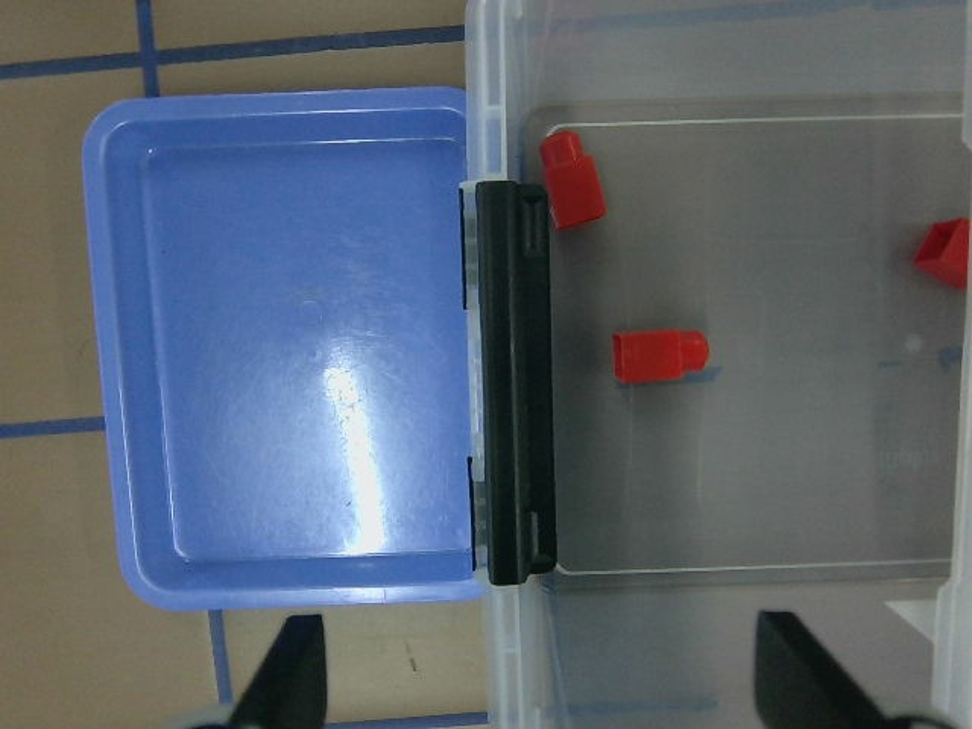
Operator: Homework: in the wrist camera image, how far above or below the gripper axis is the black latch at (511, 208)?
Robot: 110 mm up
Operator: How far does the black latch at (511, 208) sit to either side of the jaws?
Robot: 3 mm left
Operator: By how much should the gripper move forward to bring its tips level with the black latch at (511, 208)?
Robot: 154 mm
